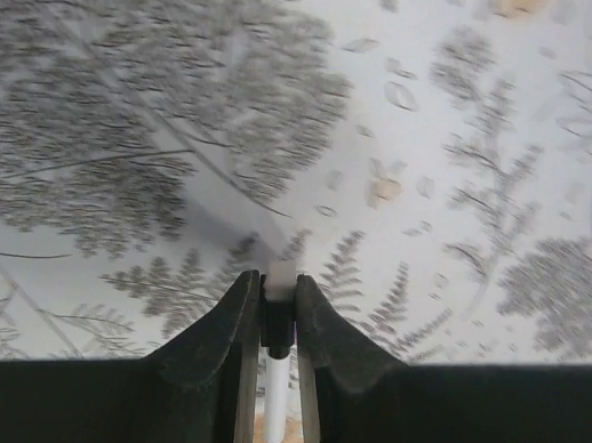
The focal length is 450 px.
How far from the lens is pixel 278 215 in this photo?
148 millimetres

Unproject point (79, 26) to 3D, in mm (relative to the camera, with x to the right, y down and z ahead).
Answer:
(-50, -45, 102)

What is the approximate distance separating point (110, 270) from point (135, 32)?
0.078m

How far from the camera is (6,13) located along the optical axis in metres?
0.097

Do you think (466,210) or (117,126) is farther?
(466,210)

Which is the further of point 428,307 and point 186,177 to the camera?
point 428,307

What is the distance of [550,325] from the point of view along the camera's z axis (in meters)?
0.227

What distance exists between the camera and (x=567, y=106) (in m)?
0.145

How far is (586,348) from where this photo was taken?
0.250 metres

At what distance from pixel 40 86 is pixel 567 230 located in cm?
19.1

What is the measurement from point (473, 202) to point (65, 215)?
0.447 ft

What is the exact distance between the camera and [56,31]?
0.333 ft

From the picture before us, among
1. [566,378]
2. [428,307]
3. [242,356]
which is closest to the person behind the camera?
[566,378]

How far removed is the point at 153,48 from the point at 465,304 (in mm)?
164

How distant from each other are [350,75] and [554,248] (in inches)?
4.90

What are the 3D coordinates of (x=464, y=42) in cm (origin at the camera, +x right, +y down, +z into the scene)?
(4.6, -4.9, 12.4)

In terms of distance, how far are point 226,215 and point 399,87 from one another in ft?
0.212

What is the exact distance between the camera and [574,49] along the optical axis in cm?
13.2

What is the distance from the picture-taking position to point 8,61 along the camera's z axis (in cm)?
10.3

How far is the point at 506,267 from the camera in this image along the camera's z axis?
19.0 centimetres

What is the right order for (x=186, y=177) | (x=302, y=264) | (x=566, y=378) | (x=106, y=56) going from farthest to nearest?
(x=302, y=264)
(x=186, y=177)
(x=106, y=56)
(x=566, y=378)

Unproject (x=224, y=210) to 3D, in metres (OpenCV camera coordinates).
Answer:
(-0.023, -0.003, 0.143)

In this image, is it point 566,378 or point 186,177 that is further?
point 186,177
